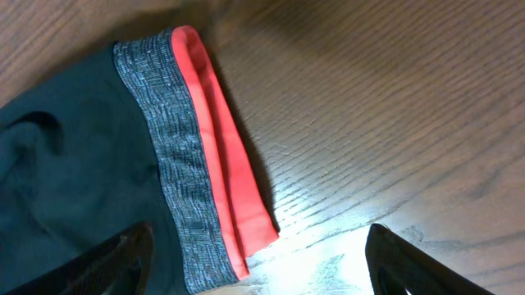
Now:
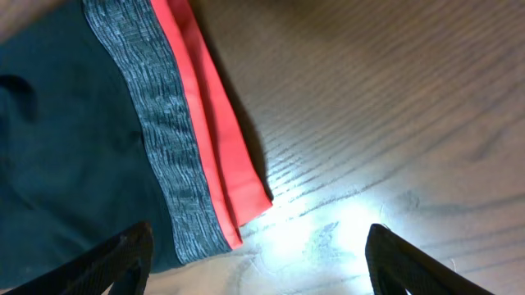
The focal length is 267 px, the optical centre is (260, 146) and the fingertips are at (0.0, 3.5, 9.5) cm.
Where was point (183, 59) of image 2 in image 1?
[199, 101]
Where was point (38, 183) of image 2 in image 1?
[55, 211]
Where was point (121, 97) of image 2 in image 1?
[141, 134]
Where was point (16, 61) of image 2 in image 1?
[46, 98]
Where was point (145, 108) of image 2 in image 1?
[162, 144]
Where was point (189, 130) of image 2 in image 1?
[203, 166]
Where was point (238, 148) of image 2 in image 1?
[248, 183]
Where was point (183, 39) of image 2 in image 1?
[200, 83]
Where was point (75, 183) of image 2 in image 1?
[90, 212]
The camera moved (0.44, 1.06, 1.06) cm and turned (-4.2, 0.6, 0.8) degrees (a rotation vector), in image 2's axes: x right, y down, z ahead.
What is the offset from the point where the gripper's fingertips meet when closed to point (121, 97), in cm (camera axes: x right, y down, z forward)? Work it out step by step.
Match in image 1: (141, 134)
Lens distortion: small
Without the rotation = (141, 134) rotated by (4.2, -0.6, -0.8) degrees = (137, 116)
Parallax in y = 116 − 97 = 19 px
Pixels from centre = 116 − 146 = -30 px
Depth = (focal length × move down − pixels from centre × move ahead) ÷ parallax = (267 × 1.06 − (-30) × 1.06) ÷ 19 = (283.02 − (-31.8)) ÷ 19 = 314.82 ÷ 19 = 16.6 cm
Right of the camera = (x − centre x) × depth ÷ focal length = (121 − 260) × 16.6 ÷ 267 = -8.6 cm
Down from the camera = (y − centre y) × depth ÷ focal length = (97 − 146) × 16.6 ÷ 267 = -3.0 cm
Offset = (right, down, depth) − fingertips = (-8.6, -3.0, 16.6) − (0.0, 3.5, 9.5) = (-8.6, -6.5, 7.1) cm
If I closed now, would that point be between the fingertips? no
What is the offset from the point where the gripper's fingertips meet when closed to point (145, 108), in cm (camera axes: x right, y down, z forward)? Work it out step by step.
Match in image 1: (162, 144)
Lens distortion: small
Without the rotation = (162, 144) rotated by (4.2, -0.6, -0.8) degrees = (158, 126)
Parallax in y = 126 − 108 = 18 px
Pixels from centre = 126 − 146 = -20 px
Depth = (focal length × move down − pixels from centre × move ahead) ÷ parallax = (267 × 1.06 − (-20) × 1.06) ÷ 18 = (283.02 − (-21.2)) ÷ 18 = 304.22 ÷ 18 = 16.9 cm
Right of the camera = (x − centre x) × depth ÷ focal length = (145 − 260) × 16.9 ÷ 267 = -7.3 cm
Down from the camera = (y − centre y) × depth ÷ focal length = (108 − 146) × 16.9 ÷ 267 = -2.4 cm
Offset = (right, down, depth) − fingertips = (-7.3, -2.4, 16.9) − (0.0, 3.5, 9.5) = (-7.3, -5.9, 7.4) cm
If I closed now, would that point be between the fingertips? no
